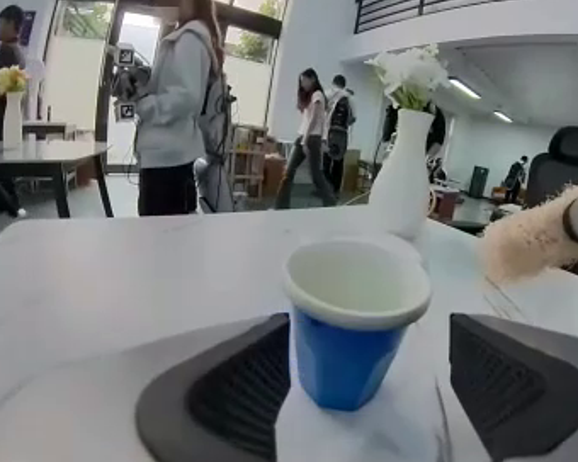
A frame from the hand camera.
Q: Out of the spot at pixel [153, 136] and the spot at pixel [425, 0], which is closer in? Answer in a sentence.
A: From the camera's viewpoint, the closer of the spot at pixel [153, 136] and the spot at pixel [425, 0] is the spot at pixel [153, 136].
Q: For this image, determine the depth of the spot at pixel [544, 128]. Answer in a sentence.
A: The spot at pixel [544, 128] lies at roughly 11.4 ft from the camera.
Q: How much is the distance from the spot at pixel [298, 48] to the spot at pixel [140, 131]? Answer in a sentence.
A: Going straight from the spot at pixel [298, 48] to the spot at pixel [140, 131] covers 12.4 ft.
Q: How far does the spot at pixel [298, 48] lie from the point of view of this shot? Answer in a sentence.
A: Relative to the camera, the spot at pixel [298, 48] sits at a depth of 12.0 ft.
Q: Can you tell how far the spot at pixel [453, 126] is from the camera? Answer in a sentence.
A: The z-distance from the camera to the spot at pixel [453, 126] is 17.8 ft.
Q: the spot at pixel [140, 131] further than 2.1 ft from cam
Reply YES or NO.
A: YES
